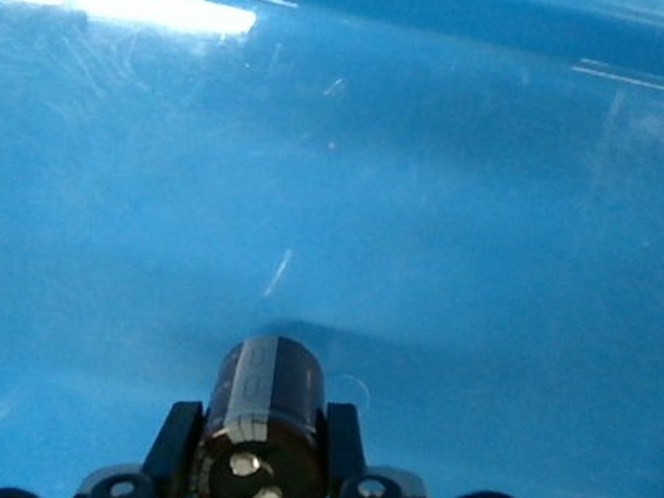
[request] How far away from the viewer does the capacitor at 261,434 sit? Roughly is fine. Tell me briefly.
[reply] The distance from the camera to the capacitor at 261,434 is 13 centimetres.
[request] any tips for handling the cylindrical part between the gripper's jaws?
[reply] grip it gently around its sides and avoid touching or bending the metal terminals on its end.
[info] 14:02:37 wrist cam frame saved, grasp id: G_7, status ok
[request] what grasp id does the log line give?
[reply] it's G_7
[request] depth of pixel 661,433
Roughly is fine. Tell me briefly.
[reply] Seen from the camera, pixel 661,433 lies at a depth of 19 centimetres.
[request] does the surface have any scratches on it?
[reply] yes, a few light ones
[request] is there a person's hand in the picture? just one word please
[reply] no
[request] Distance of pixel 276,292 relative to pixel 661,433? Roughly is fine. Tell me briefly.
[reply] A straight line from pixel 661,433 to pixel 276,292 would be 12 centimetres long.
